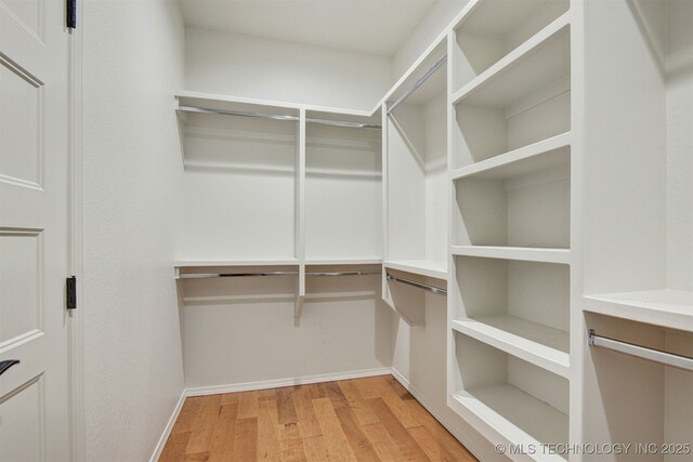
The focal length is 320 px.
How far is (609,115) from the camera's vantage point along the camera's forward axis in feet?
2.84

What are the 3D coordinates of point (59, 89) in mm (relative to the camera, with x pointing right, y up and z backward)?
(-791, 390, -879)

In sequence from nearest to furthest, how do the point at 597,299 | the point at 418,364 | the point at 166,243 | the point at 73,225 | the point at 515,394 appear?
the point at 597,299
the point at 73,225
the point at 515,394
the point at 166,243
the point at 418,364

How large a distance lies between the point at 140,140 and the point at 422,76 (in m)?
1.50

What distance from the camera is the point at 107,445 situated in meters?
1.15

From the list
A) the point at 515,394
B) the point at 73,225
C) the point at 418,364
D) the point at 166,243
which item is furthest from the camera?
the point at 418,364

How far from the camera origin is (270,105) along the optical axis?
87.9 inches

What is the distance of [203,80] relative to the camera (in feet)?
7.84

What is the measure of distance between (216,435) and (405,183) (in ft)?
6.46

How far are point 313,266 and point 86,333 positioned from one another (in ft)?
5.38

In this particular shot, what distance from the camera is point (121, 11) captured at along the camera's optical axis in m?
1.28

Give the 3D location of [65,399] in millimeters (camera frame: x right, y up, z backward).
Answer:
(-799, -481, -909)

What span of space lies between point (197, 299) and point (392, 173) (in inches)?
66.5

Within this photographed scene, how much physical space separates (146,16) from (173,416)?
2259 mm

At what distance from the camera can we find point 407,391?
7.88ft

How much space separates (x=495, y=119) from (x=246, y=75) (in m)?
1.90

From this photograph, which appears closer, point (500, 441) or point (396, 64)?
point (500, 441)

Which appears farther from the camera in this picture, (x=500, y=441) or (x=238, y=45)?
(x=238, y=45)

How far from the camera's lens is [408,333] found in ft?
7.97

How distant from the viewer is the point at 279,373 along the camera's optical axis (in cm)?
250

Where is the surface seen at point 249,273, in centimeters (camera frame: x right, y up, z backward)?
(-72, -31, -238)

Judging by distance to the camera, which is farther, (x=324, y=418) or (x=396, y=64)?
(x=396, y=64)

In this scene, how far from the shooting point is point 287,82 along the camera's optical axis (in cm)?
254
